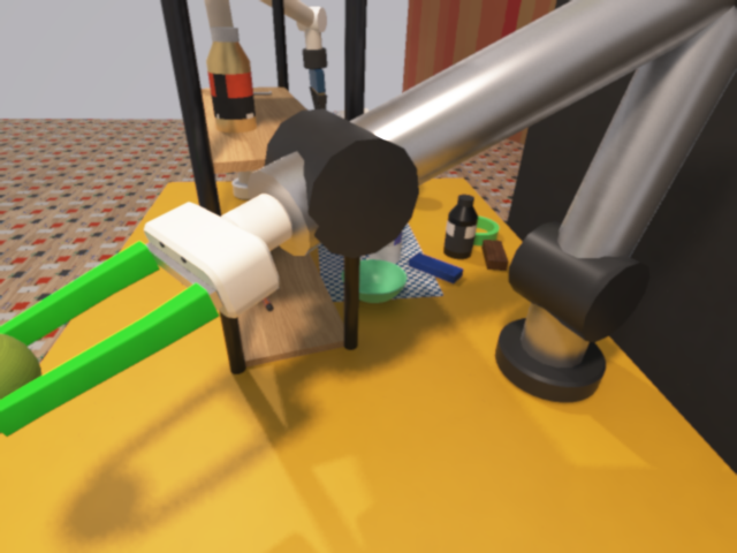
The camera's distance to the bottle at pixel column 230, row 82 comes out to 0.491 meters.
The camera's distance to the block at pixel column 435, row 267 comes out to 0.768 meters.
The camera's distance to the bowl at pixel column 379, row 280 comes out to 0.745 meters.
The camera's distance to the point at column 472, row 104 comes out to 0.354 meters.
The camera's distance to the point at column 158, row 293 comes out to 0.706 meters.
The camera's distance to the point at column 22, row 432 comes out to 0.476 meters.
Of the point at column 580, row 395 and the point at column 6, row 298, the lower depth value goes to the point at column 580, row 395.
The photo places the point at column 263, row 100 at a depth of 0.688 meters.
